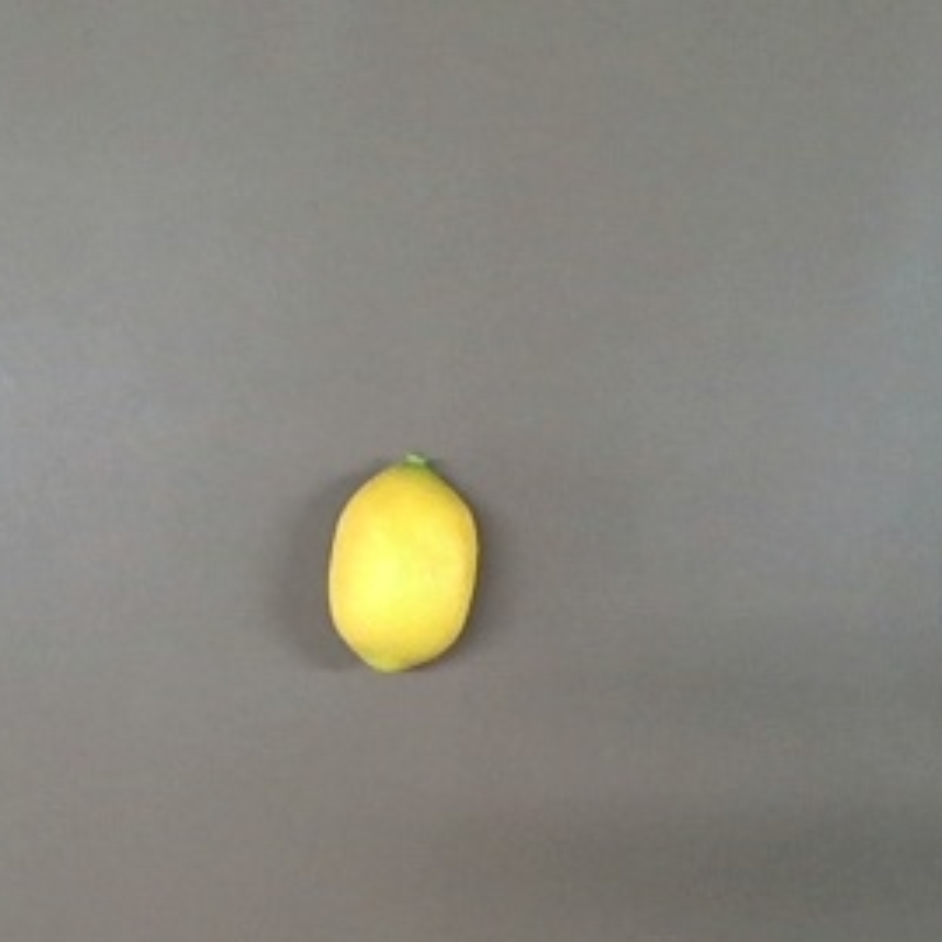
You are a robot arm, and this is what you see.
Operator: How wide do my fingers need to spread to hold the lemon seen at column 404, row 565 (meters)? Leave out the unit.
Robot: 0.064
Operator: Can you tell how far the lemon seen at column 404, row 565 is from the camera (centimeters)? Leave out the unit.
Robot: 55.8
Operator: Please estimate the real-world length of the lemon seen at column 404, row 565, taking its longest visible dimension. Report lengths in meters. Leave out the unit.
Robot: 0.091
